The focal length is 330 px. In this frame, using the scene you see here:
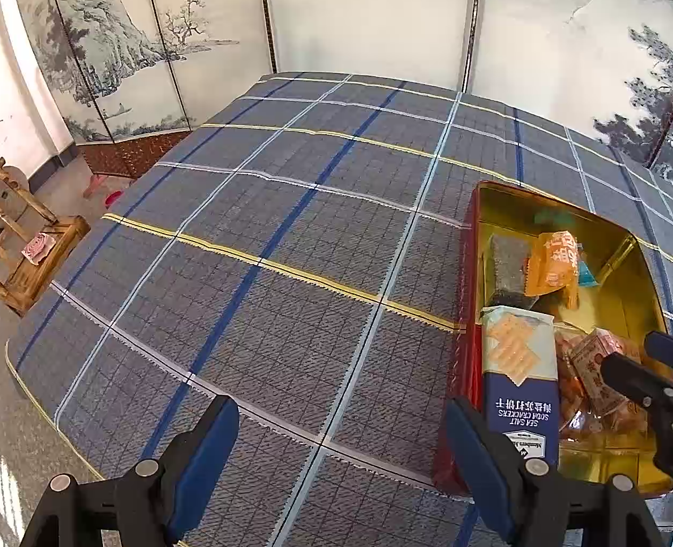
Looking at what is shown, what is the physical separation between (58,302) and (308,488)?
1.031 feet

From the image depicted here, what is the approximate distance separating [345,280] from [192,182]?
23.5 cm

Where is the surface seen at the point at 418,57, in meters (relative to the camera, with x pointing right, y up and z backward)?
(0.185, 0.508, -0.633)

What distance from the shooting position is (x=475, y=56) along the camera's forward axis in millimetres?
574

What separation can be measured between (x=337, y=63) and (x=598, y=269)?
0.744 m

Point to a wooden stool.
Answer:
(11, 239)

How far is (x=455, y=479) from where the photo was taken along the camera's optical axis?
0.436ft

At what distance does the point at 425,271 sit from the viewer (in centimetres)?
25.7

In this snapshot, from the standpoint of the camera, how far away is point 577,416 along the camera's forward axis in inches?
6.18

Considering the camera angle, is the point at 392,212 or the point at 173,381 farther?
the point at 392,212

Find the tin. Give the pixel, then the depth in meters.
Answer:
(516, 201), 0.256 meters

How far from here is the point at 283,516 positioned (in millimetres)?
152

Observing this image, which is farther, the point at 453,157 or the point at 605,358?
the point at 453,157

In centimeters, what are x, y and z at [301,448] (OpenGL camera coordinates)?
(-2.1, -10.5, -17.8)

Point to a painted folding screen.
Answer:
[129,56]

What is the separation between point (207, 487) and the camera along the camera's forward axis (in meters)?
0.070

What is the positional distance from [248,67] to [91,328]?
86.8cm

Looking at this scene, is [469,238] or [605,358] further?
[469,238]

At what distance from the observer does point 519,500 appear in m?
0.055

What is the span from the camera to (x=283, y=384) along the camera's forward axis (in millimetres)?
204
